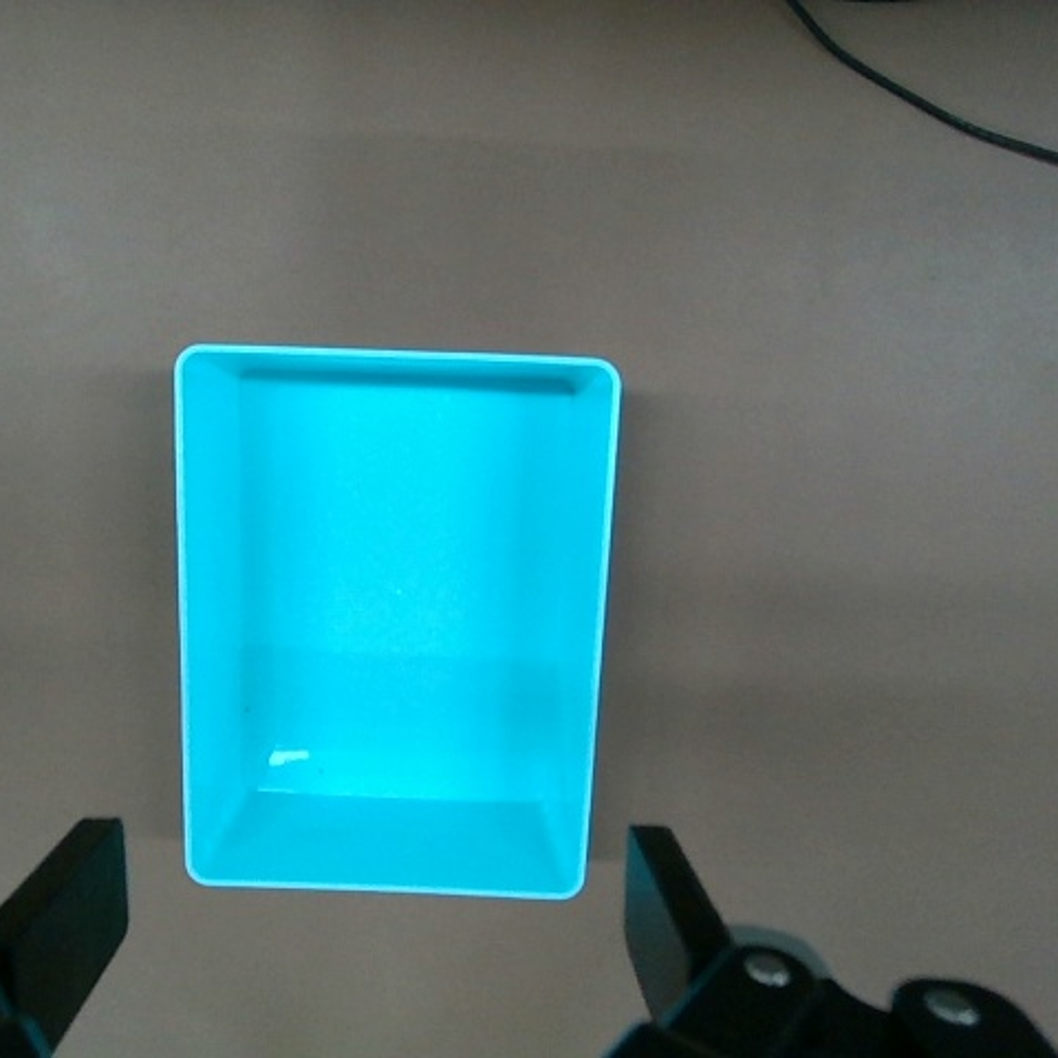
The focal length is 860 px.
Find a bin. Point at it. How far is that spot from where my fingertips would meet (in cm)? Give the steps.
Where the fingertips would meet: pixel (383, 843), depth ≈ 16.4 cm
Bin: pixel (389, 618), depth ≈ 58.3 cm
Ahead = object depth - fingertip depth = 58.3 - 16.4 = 41.9 cm
Right of the fingertips ≈ -2.4 cm
Down from the fingertips ≈ -0.1 cm
Straight-line distance = √(ahead² + right² + down²) = √(41.9² + (-2.4)² + (-0.1)²) = 42.0 cm
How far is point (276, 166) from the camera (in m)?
0.537
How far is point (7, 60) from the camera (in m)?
0.529
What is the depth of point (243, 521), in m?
0.572
